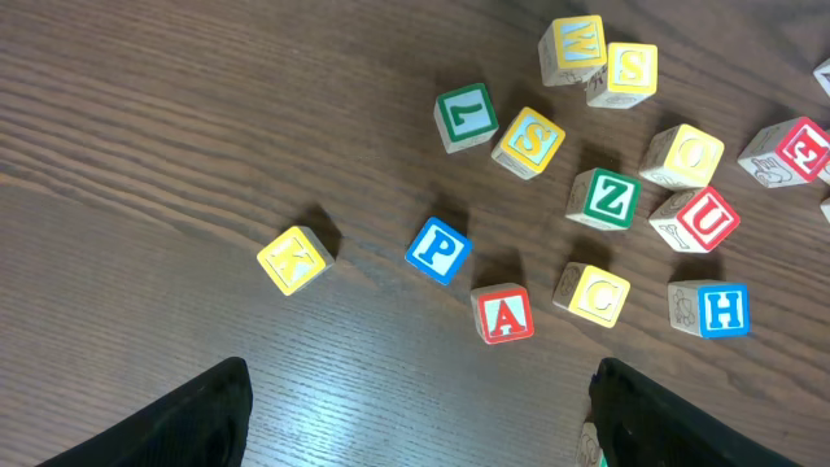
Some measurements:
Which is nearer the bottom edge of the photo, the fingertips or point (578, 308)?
the fingertips
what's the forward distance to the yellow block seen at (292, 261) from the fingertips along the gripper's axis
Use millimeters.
141 mm
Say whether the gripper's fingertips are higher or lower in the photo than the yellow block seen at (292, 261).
lower
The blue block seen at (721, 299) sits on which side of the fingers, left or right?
right
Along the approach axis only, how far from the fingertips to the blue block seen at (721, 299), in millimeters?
137 mm
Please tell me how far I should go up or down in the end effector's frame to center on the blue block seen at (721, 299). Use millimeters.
down: 72 mm
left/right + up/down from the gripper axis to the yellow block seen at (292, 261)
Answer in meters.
left: 0.07 m; down: 0.05 m
